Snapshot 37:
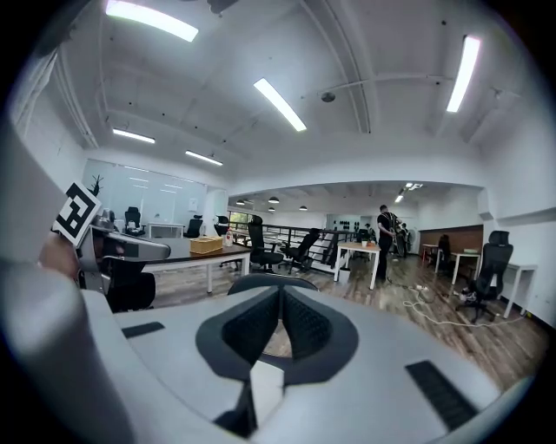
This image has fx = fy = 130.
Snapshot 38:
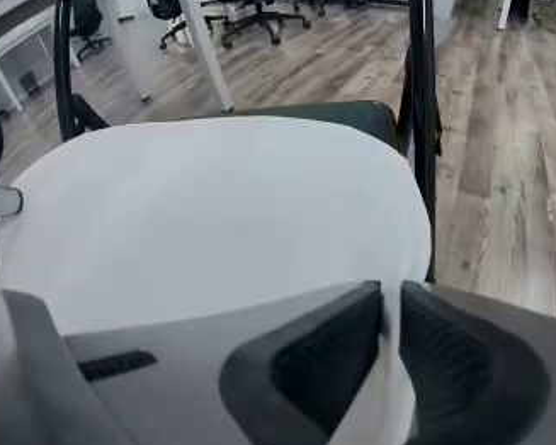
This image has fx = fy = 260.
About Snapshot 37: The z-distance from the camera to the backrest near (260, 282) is 0.5 m.
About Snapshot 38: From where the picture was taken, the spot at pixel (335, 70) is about 1.1 m away.
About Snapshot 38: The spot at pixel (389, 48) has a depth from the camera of 1.1 m.
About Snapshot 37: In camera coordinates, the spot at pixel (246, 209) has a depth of 5.4 m.
